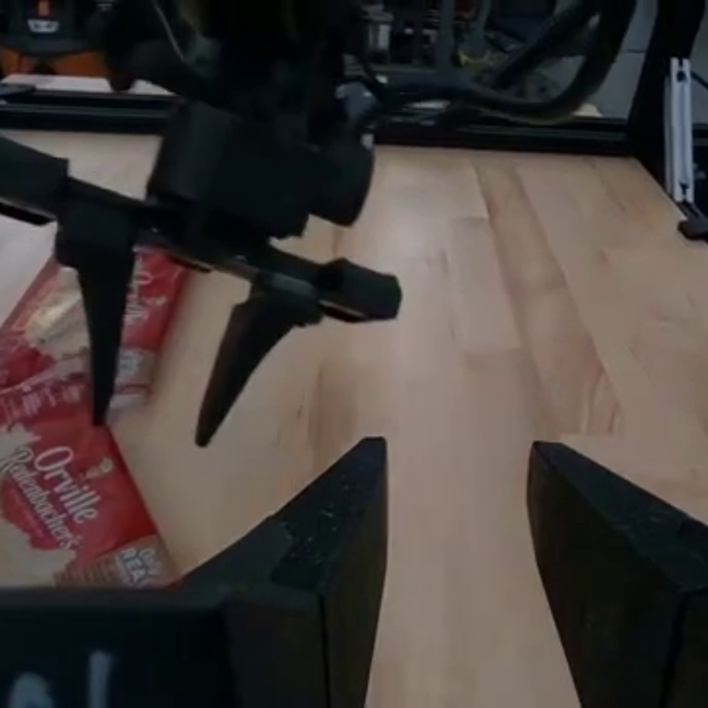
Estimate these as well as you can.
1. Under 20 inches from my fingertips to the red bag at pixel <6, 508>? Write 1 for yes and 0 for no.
1
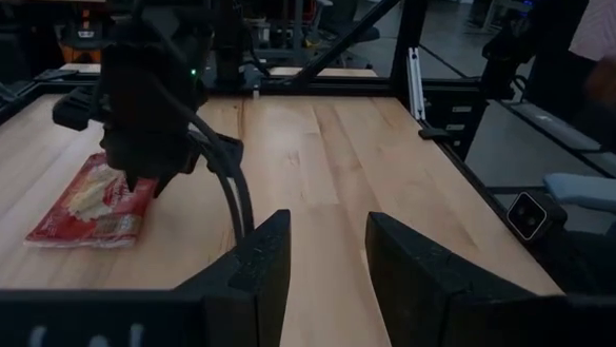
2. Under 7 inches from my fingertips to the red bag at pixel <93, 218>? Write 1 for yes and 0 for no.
0
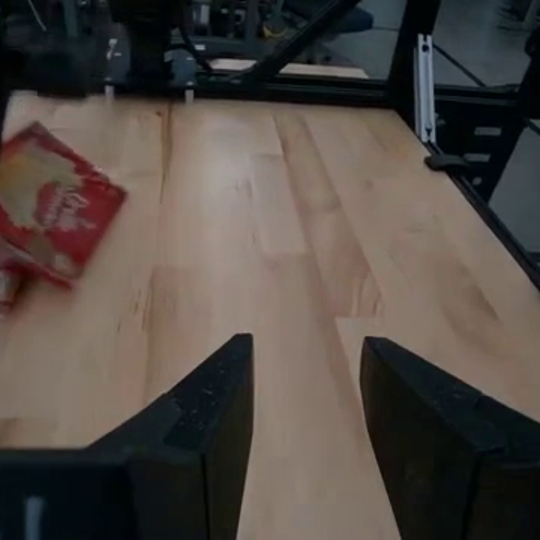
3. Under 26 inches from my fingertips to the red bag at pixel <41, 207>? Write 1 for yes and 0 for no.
1
